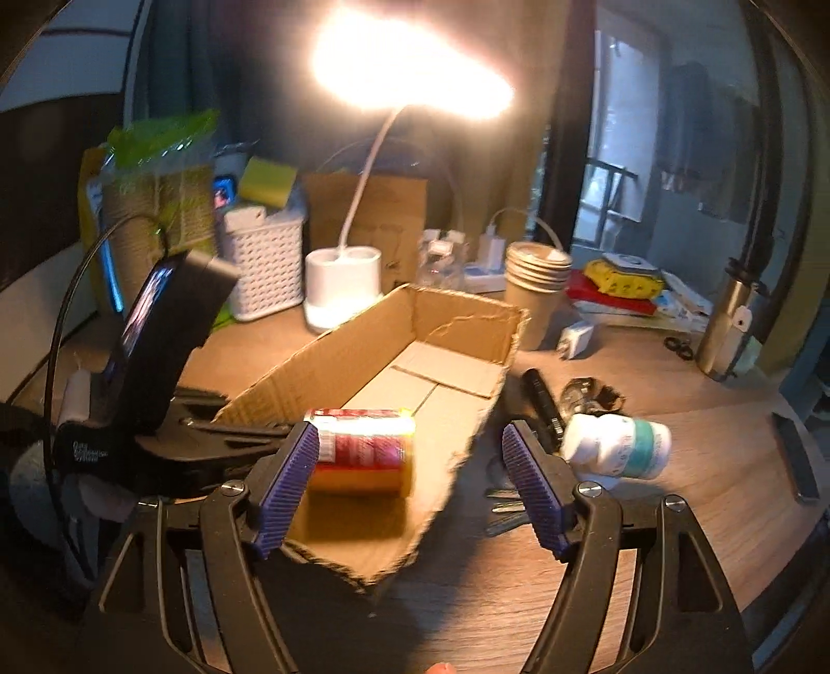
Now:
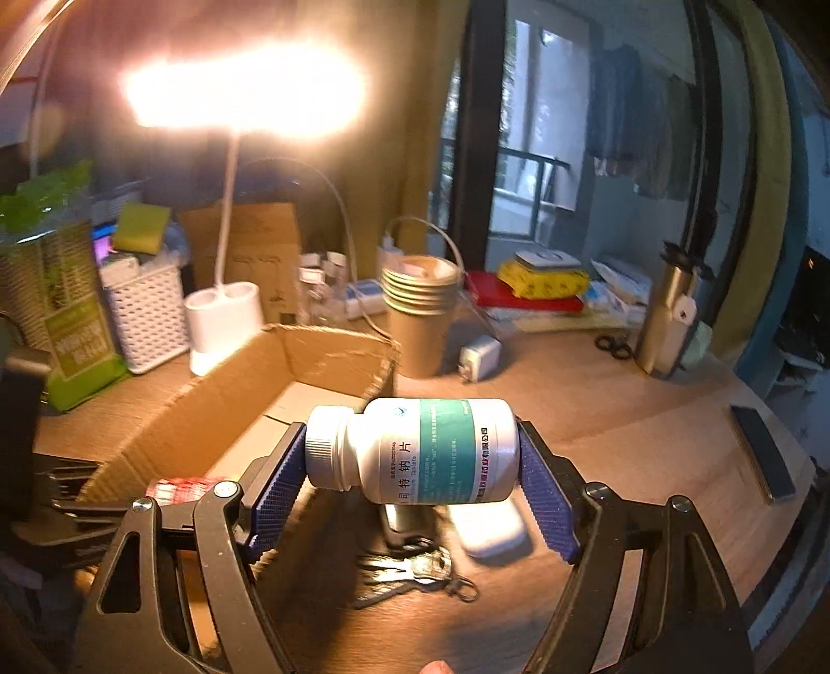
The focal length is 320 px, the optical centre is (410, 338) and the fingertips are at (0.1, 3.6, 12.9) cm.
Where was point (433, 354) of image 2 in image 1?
[539, 331]
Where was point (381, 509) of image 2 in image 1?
[503, 450]
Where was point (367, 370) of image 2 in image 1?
[493, 335]
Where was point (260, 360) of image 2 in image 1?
[391, 316]
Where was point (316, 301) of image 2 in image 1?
[438, 272]
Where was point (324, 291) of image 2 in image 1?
[450, 262]
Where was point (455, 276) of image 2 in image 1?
[567, 261]
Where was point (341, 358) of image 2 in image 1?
[468, 321]
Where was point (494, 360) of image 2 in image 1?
[586, 342]
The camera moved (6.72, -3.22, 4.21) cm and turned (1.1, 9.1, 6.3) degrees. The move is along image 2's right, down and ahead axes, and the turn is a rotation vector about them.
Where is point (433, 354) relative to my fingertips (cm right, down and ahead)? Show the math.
In image 1: (539, 331)
Lens distortion: too large to triangulate
Depth ≈ 32.1 cm
Right of the camera = (x - centre x) * depth / focal length = (433 - 410) * 32.1 / 320 = 2.3 cm
Down from the camera = (y - centre y) * depth / focal length = (354 - 338) * 32.1 / 320 = 1.6 cm
From the fingertips = (right, down, depth) - fingertips = (2.3, 1.6, 32.1) - (0.1, 3.6, 12.9) = (2.2, -2.0, 19.2) cm
Is that point where the fingertips would close? no
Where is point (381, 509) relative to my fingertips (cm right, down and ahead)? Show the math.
In image 1: (503, 450)
Lens distortion: too large to triangulate
Depth ≈ 18.6 cm
Right of the camera ≈ -1.9 cm
Down from the camera ≈ 11.1 cm
From the fingertips = (right, down, depth) - fingertips = (-1.9, 11.1, 18.6) - (0.1, 3.6, 12.9) = (-2.0, 7.5, 5.7) cm
Is that point where the fingertips would close? no
